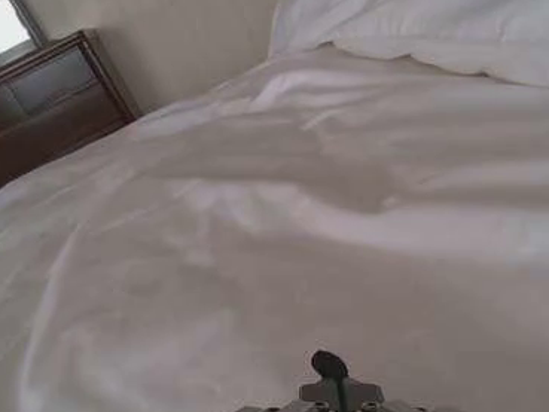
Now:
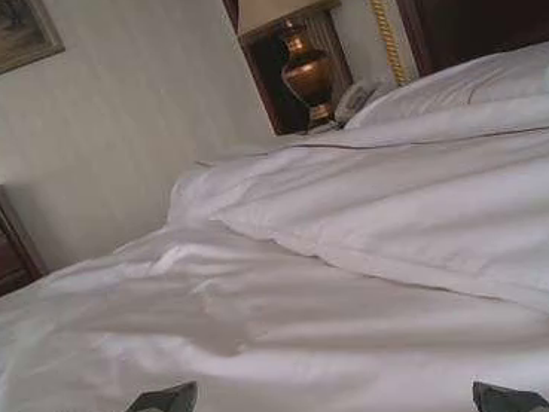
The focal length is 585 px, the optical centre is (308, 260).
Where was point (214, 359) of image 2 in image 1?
[345, 216]
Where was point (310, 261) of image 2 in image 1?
[474, 79]
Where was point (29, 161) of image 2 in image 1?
[120, 1]
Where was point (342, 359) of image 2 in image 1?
out of view
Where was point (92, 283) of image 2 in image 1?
[183, 124]
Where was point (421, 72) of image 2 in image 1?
out of view
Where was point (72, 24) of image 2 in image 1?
out of view
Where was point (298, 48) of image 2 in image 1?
out of view
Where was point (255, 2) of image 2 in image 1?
out of view
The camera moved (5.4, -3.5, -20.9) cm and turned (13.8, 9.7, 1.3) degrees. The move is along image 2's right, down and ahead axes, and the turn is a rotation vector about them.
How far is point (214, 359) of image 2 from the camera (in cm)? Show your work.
Same point in image 1: (345, 216)
Lens distortion: small
With the camera's turn undone = (345, 216) rotated by (-13.8, -9.7, -1.3) degrees = (246, 359)
Disparity in x = 246 - 214 = 32 px
Pixels from centre = 246 - 308 = -62 px
Depth = (focal length * move right - pixels from centre * move ahead) / disparity = (585 * 5.4 - (-62) * (-20.9)) / 32 = (3159 - 1295.8) / 32 = 1863.2 / 32 = 58.2 cm
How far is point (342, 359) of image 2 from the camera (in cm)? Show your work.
Same point in image 1: out of view, so can't triangulate
Depth ≈ 48.0 cm
